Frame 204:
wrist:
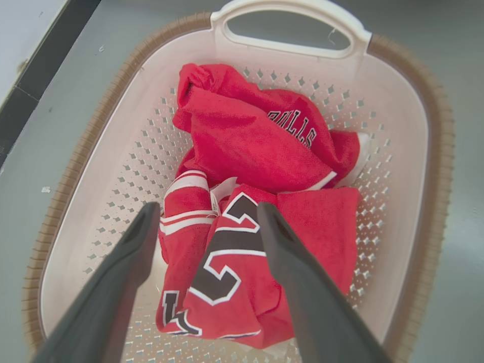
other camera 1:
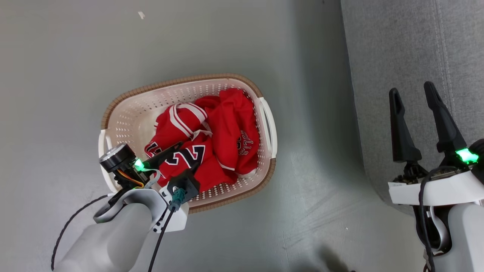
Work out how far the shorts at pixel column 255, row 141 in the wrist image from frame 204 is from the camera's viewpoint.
197 mm
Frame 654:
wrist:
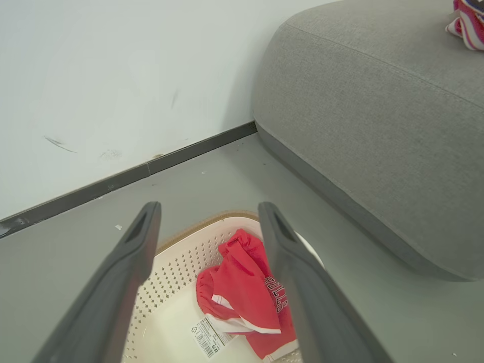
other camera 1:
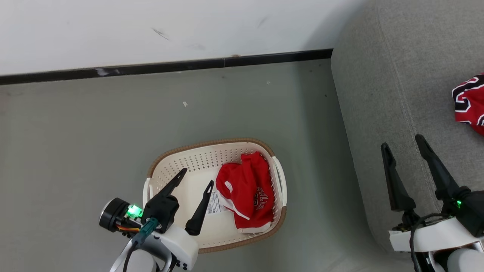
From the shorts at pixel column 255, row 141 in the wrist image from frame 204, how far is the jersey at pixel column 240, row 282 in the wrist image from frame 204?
104 mm
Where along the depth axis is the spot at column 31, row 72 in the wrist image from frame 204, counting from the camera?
372 mm
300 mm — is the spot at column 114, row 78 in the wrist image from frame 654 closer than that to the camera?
no
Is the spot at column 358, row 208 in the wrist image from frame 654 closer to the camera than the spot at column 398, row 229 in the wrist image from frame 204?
no
